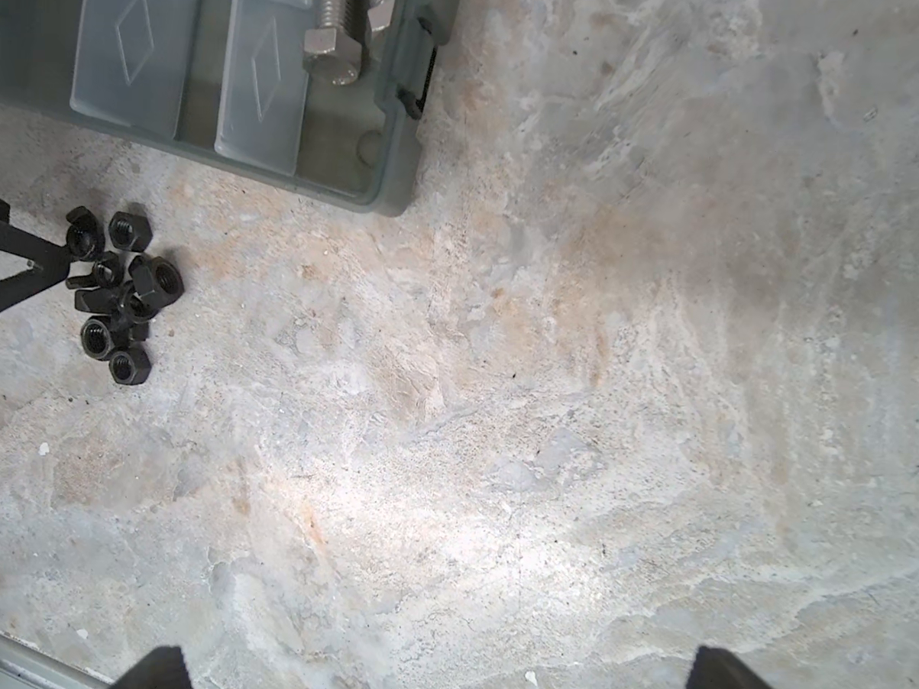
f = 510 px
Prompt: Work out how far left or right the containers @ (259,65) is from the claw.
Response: 6.5 cm left

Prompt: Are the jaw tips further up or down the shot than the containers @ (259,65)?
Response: down

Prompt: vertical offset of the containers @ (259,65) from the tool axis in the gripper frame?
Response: 10.2 cm up

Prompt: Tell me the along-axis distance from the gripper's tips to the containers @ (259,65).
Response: 16.9 cm

